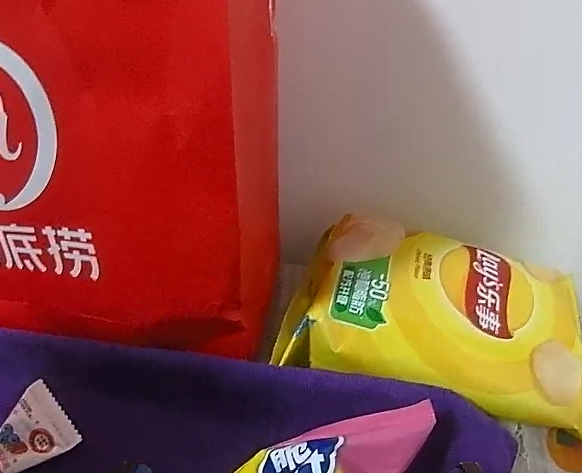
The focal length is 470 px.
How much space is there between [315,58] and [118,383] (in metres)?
0.200

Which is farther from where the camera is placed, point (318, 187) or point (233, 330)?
point (318, 187)

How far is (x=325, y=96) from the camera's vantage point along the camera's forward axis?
257 mm

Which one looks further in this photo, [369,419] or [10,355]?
[10,355]

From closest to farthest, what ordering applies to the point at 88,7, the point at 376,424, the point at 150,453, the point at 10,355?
the point at 88,7
the point at 376,424
the point at 150,453
the point at 10,355

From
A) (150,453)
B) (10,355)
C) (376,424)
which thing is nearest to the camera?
(376,424)

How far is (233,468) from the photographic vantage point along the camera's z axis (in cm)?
19.3

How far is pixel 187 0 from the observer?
0.398 feet

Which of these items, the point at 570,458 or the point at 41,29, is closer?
the point at 41,29

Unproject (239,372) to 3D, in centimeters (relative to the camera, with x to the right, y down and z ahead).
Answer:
(-2.4, 6.3, 21.0)

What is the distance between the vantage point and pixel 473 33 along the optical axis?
22.3cm

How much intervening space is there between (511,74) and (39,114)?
231mm

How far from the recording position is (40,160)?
0.165 metres

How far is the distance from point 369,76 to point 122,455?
9.26 inches

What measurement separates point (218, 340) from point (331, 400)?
2.37 inches

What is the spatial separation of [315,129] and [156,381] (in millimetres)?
165

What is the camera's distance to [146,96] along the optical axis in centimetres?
14.4

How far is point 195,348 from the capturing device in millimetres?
217

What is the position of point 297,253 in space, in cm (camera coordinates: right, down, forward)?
(0.4, 1.1, 31.3)

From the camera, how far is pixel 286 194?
0.295 meters

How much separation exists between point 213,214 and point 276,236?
0.406 feet

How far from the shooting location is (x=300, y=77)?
25.2cm

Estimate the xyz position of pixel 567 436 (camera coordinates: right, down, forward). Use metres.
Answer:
(0.163, 0.108, 0.218)
